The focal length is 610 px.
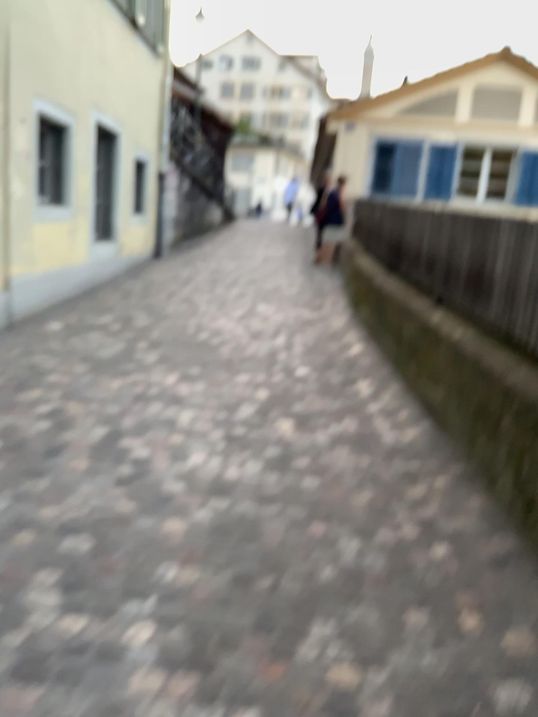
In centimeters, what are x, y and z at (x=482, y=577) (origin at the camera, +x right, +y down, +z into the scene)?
(81, 85, 229)

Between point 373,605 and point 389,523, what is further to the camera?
point 389,523

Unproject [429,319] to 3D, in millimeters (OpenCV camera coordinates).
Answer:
(1021, -199, 3854)

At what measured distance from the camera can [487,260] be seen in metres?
3.31

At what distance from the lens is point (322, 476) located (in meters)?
3.05

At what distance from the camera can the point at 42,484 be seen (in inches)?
105

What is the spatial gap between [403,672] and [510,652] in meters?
0.37

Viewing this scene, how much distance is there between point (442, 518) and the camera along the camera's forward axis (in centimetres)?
269

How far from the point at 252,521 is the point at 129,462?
29.5 inches

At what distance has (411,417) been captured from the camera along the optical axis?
3867mm

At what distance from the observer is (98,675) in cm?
170

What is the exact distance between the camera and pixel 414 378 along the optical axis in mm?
4215

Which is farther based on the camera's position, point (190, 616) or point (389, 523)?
point (389, 523)

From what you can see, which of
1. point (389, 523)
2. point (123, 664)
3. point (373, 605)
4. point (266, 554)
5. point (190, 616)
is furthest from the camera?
point (389, 523)

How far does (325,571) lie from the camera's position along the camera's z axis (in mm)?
2285

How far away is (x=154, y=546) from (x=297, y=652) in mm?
708

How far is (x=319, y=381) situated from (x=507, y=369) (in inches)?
74.5

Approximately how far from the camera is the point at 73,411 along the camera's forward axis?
3.48m

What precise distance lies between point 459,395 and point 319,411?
0.96 metres

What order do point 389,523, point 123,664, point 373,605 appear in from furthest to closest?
1. point 389,523
2. point 373,605
3. point 123,664

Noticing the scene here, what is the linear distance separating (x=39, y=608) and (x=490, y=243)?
2743 millimetres

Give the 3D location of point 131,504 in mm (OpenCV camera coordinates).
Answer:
(-580, 654, 2586)

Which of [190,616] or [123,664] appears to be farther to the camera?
[190,616]
